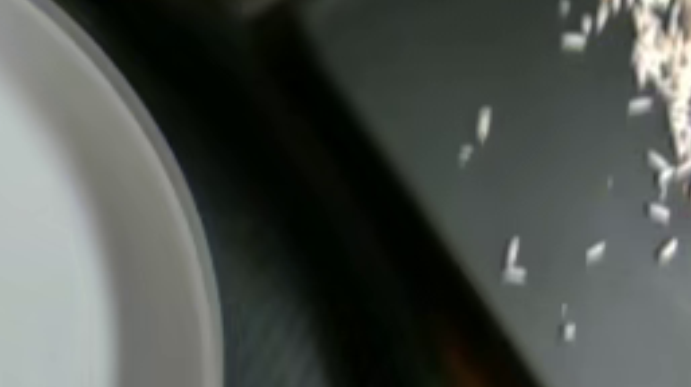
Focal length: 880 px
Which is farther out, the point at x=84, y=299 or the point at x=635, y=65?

point at x=635, y=65

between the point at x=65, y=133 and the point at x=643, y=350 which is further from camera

point at x=643, y=350

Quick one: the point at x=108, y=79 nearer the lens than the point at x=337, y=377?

Yes

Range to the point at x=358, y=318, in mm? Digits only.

199

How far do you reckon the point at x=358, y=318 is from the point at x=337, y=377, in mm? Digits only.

16

